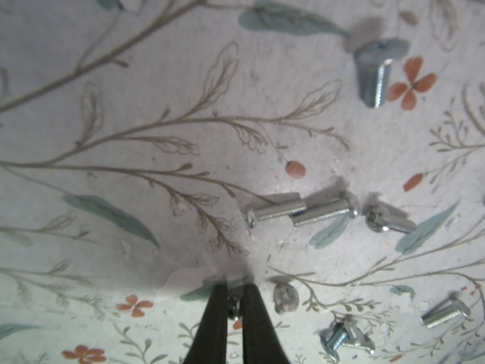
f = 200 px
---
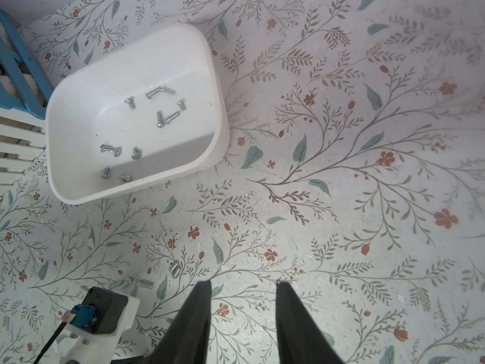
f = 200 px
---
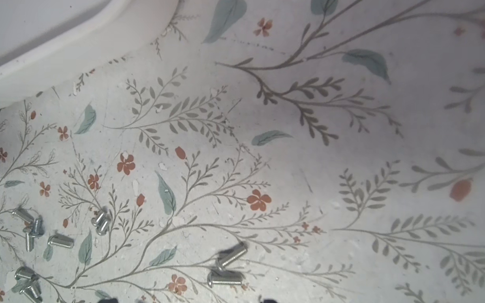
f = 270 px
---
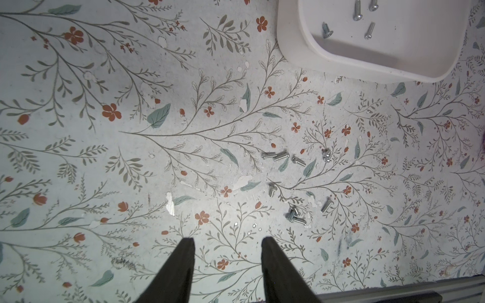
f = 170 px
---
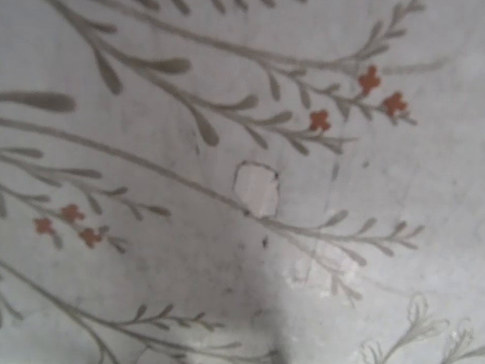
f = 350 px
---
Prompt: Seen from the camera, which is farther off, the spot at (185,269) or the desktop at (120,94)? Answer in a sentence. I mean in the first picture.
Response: The more distant is the spot at (185,269).

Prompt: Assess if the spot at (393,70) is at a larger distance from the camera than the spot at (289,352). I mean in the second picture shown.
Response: Yes

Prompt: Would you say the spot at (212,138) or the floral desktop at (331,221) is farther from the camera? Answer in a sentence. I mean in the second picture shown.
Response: That's the spot at (212,138).

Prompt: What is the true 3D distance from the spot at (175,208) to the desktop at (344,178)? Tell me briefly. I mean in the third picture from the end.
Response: Just about 11.3cm.

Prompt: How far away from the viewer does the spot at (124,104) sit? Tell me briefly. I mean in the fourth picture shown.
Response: Maybe 19.1cm.

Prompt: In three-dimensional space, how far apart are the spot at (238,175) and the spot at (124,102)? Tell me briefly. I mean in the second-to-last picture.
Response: Close to 15.9cm.

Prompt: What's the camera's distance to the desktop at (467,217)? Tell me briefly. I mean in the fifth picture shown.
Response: 7.2cm.

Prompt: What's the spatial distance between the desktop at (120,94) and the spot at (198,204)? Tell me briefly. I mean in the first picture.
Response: Roughly 3.8cm in a straight line.

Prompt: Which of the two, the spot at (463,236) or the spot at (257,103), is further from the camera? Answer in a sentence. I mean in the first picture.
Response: The spot at (463,236) is deeper.

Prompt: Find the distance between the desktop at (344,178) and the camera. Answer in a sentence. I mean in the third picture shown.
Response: The depth is 17.3cm.

